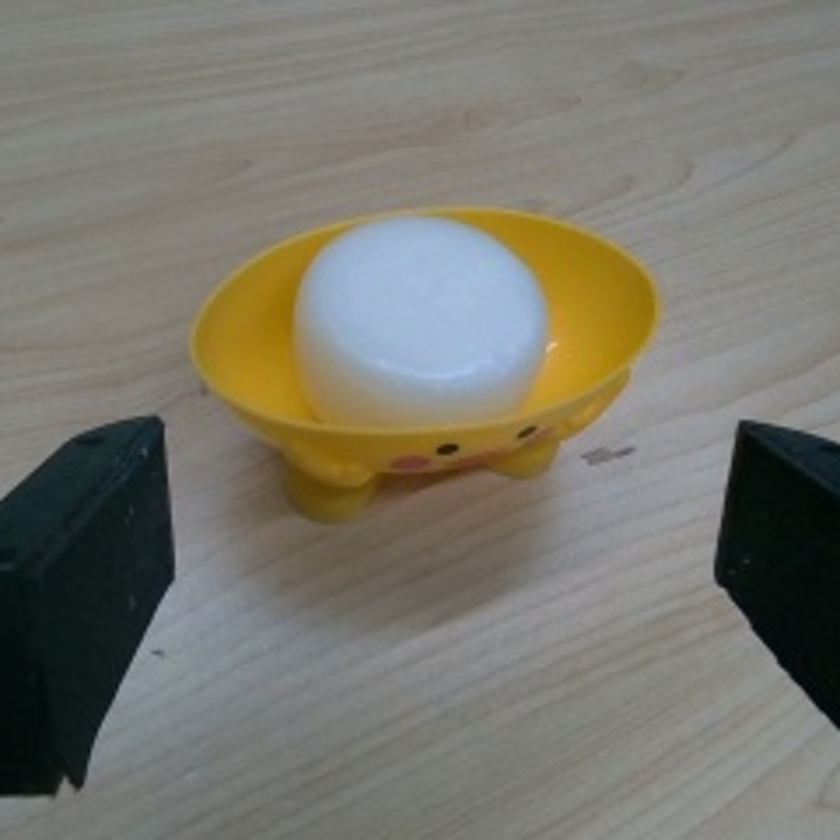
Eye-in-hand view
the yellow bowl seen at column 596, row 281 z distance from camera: 22.1 centimetres
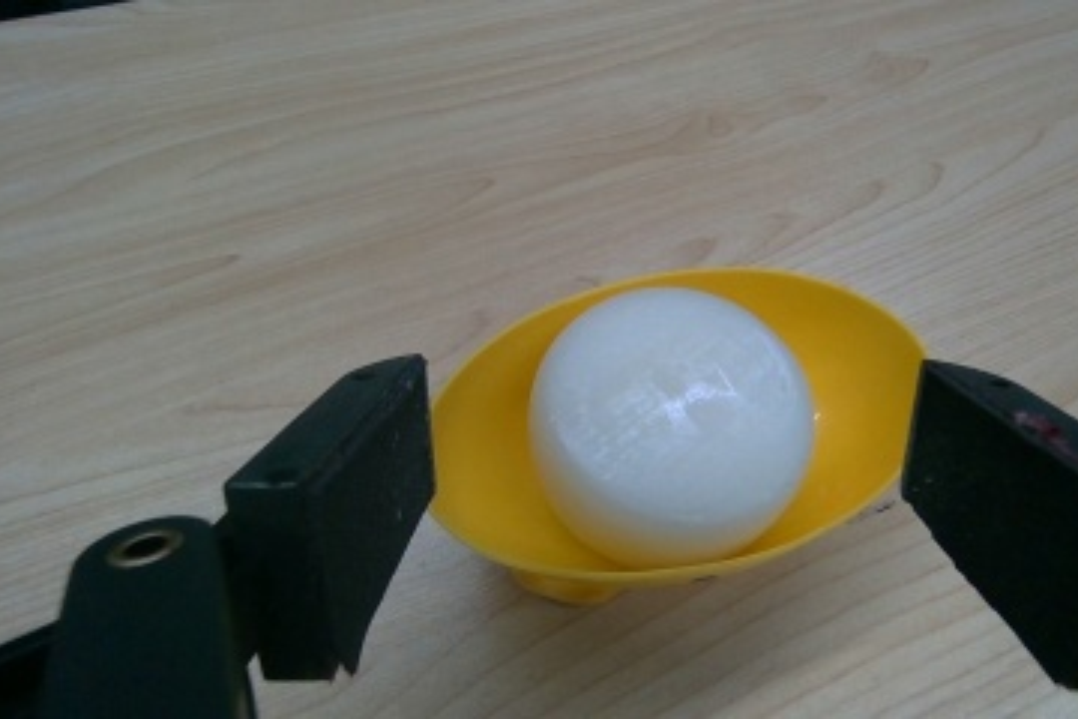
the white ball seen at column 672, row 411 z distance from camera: 14.0 centimetres
